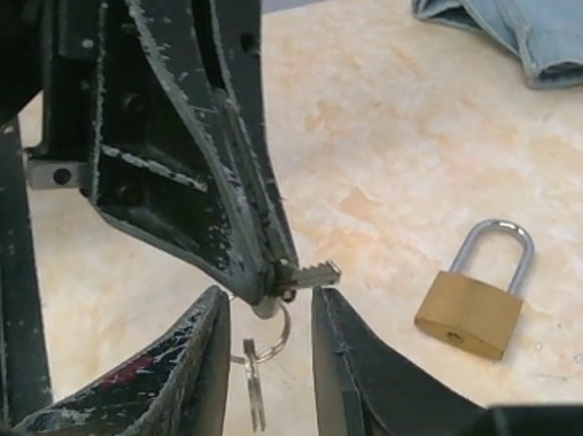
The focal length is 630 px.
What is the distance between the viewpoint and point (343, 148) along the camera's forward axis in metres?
0.537

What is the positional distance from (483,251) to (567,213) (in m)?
0.079

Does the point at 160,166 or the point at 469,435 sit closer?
the point at 469,435

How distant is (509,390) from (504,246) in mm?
117

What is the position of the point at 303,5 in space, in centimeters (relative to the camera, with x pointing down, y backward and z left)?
(-26.8, -79.5, -1.5)

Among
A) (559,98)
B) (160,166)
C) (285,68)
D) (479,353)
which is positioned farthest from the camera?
(285,68)

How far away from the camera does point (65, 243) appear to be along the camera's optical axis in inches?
18.59

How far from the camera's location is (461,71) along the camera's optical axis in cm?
61.3

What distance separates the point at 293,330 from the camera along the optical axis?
1.341 feet

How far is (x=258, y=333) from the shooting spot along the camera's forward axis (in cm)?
40.9

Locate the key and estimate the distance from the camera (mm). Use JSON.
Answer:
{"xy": [318, 272], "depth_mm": 158}

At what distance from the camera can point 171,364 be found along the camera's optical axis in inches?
3.79

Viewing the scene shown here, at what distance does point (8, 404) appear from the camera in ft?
1.260

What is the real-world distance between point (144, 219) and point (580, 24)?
0.532m

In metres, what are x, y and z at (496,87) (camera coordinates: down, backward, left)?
(-0.123, -0.592, -0.193)

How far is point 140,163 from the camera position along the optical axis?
0.200 meters

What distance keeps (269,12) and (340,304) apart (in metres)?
0.707

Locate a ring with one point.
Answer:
[276, 341]

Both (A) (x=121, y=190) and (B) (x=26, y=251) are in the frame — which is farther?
(B) (x=26, y=251)
